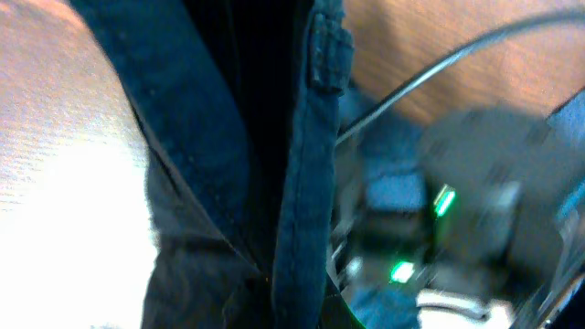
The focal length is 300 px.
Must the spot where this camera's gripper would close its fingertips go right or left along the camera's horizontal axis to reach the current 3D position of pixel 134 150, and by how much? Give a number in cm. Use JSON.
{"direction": "left", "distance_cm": 12.2}

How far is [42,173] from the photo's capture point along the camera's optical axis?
0.206 metres

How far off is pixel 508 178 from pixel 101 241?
0.266 meters

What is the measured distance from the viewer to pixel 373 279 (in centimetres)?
20.5

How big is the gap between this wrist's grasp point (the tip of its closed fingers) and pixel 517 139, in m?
0.104

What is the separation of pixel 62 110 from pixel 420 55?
1.095 feet

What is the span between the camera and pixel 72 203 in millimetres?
217

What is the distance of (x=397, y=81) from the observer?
0.320m

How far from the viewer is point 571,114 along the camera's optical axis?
0.474m

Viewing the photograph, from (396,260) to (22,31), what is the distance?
279 millimetres

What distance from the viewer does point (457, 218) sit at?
0.141m

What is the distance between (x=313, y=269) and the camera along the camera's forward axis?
0.078 m

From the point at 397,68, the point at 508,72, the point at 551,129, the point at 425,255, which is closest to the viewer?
the point at 551,129

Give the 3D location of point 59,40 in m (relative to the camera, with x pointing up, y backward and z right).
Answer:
(0.083, -0.195, -0.156)

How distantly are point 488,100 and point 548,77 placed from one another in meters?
0.140

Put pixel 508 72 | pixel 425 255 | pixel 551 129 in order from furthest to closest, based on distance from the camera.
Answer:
pixel 508 72, pixel 425 255, pixel 551 129

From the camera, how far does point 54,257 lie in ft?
0.719

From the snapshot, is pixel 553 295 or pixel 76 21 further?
pixel 76 21

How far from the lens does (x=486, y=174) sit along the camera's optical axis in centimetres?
11.3

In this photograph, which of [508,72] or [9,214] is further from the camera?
[508,72]

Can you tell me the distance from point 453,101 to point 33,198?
42.4 cm

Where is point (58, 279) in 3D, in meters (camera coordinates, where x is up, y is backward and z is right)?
(-0.087, -0.223, -0.180)

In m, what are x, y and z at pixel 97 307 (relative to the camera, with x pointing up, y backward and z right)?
(-0.116, -0.239, -0.161)

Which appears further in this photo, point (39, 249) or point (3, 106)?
point (39, 249)

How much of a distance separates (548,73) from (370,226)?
44.2 centimetres

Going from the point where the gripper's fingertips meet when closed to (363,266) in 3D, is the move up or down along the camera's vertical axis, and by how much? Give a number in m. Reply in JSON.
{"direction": "down", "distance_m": 0.036}

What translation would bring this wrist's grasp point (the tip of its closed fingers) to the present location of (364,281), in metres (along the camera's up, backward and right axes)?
(-0.049, -0.116, 0.050)
